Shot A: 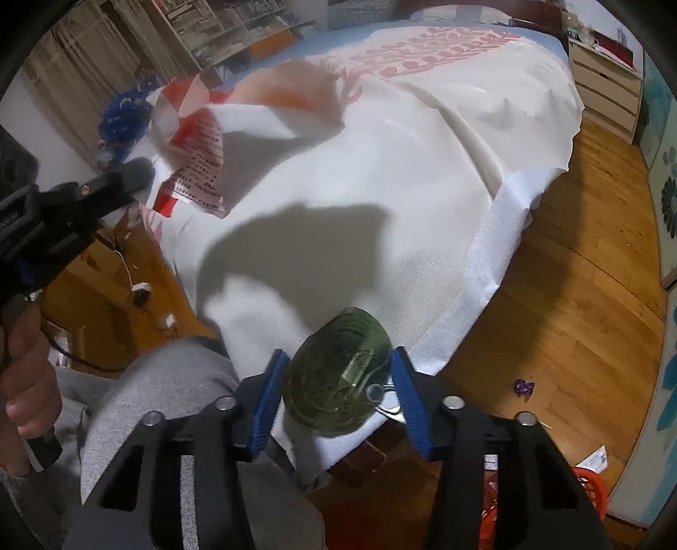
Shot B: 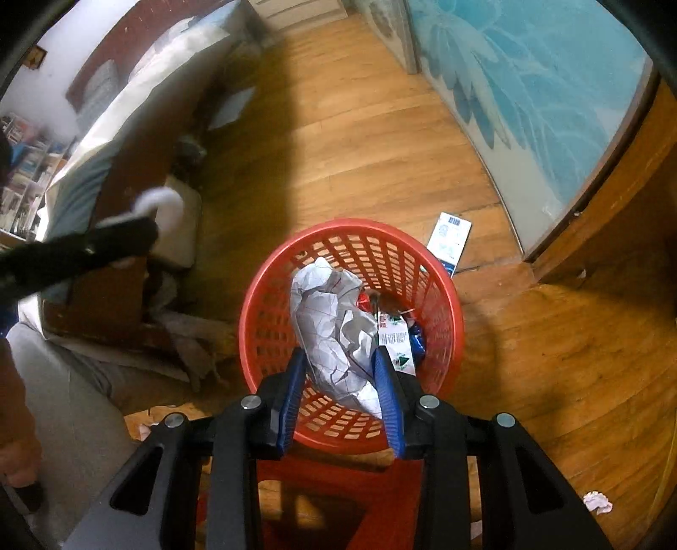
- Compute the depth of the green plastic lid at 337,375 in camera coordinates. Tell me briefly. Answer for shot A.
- Along the camera's viewing axis, the green plastic lid at 337,375 is 112 mm out.
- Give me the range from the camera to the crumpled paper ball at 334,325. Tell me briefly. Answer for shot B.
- Along the camera's viewing axis, the crumpled paper ball at 334,325 is 118 mm out.
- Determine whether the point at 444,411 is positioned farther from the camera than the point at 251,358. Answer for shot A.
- No
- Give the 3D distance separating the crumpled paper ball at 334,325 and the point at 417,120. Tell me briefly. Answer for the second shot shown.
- The distance from the crumpled paper ball at 334,325 to the point at 417,120 is 740 mm.
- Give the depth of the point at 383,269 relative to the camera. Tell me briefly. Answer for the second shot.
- Looking through the camera, the point at 383,269 is about 401 mm away.
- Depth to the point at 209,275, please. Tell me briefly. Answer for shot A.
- The estimated depth of the point at 209,275 from the camera is 152 mm.
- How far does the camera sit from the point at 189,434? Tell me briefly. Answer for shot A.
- The distance between the lens and the point at 189,434 is 61 mm.
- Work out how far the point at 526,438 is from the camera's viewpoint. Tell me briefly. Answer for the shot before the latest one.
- The depth of the point at 526,438 is 53 mm.
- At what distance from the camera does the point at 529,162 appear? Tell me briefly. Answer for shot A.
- The camera sees the point at 529,162 at a depth of 129 mm.
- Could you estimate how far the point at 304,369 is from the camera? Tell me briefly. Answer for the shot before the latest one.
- The depth of the point at 304,369 is 116 mm.
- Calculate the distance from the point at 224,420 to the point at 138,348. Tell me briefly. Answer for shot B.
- The real-world distance between the point at 224,420 and the point at 138,348 is approximately 428 mm.
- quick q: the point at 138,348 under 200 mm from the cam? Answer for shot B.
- No
